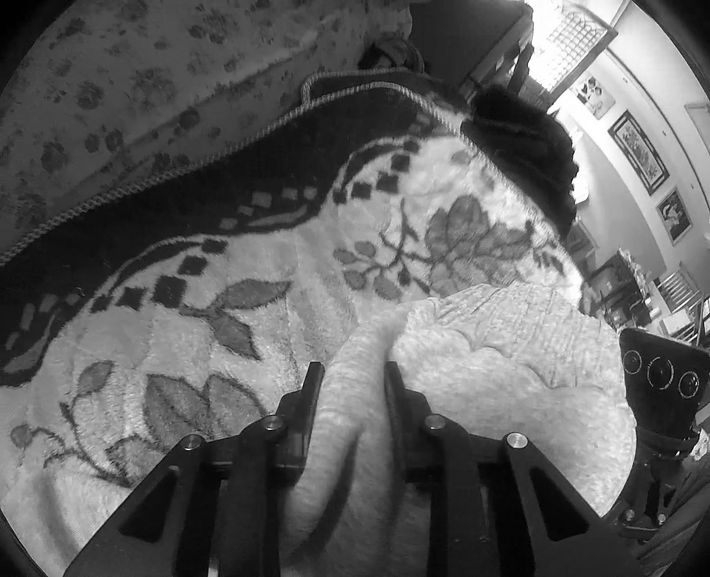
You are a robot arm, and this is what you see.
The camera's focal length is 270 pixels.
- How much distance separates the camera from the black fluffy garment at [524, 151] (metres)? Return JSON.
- {"estimate_m": 0.299}
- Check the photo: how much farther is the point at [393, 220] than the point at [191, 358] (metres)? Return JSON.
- {"estimate_m": 0.156}
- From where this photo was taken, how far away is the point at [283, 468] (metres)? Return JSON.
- {"estimate_m": 0.064}
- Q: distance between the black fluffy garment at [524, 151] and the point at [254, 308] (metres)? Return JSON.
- {"estimate_m": 0.407}
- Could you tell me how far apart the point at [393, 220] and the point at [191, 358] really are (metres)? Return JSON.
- {"estimate_m": 0.249}
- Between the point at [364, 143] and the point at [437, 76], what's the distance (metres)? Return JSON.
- {"estimate_m": 0.570}
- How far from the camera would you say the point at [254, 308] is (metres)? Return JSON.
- {"estimate_m": 0.185}
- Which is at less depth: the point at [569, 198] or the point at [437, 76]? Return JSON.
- {"estimate": "point at [569, 198]"}
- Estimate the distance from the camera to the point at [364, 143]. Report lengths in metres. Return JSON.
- {"estimate_m": 0.296}
